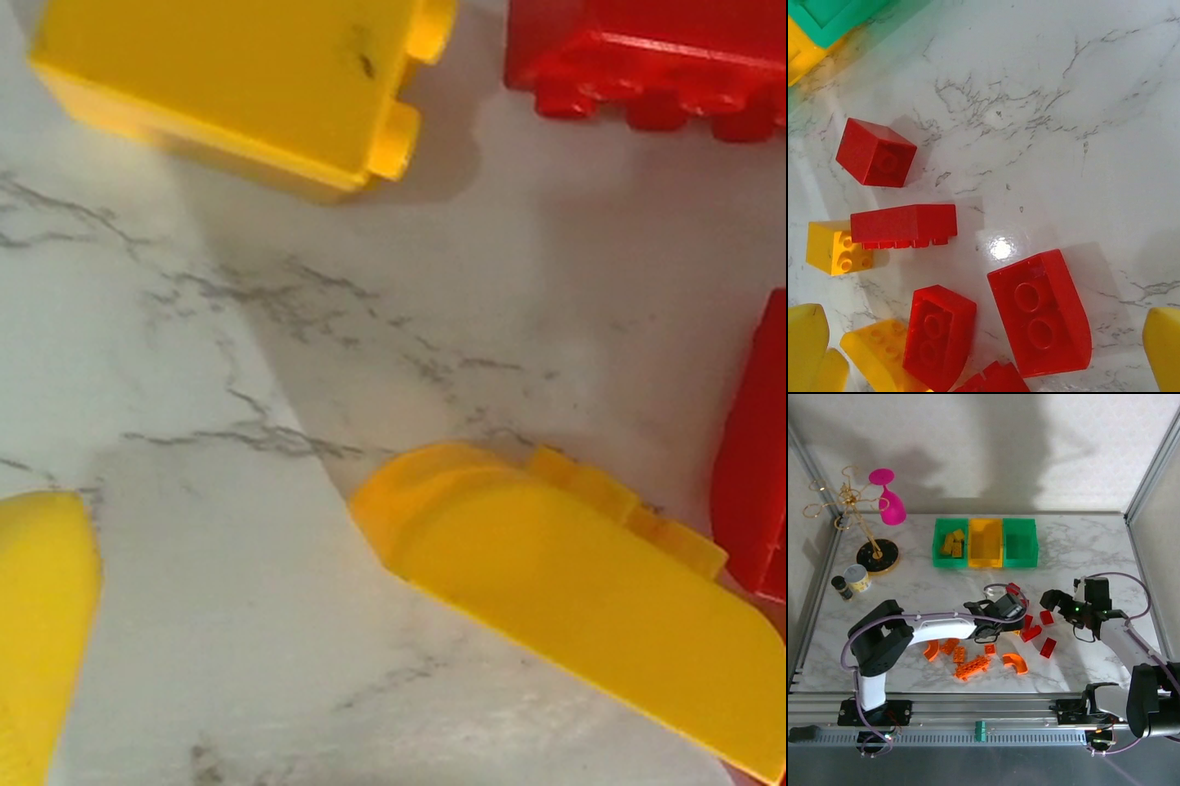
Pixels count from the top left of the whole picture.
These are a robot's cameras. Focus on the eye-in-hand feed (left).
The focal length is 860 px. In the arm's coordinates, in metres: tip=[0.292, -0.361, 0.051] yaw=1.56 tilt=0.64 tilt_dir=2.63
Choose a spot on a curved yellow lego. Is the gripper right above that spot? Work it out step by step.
Curved yellow lego: at (578, 594)
Spot straight below the gripper: (452, 524)
Offset right in the image ≈ 0.016 m
Offset up in the image ≈ -0.010 m
Image right, in the arm's axes = (cos(yaw), sin(yaw)) = (cos(1.56), sin(1.56)) = (0.011, 1.000)
Image up, in the arm's axes = (-sin(yaw), cos(yaw)) = (-1.000, 0.011)
Move = offset right · image right + offset up · image up = 0.016 · (0.011, 1.000) + (-0.010) · (-1.000, 0.011) = (0.010, 0.016) m
Target = tip + move = (0.292, -0.361) + (0.010, 0.016) = (0.302, -0.345) m
Length of the move = √(0.010² + 0.016²) = 0.019 m
Lined up (within 0.02 m)? 0.019 < 0.02, so yes
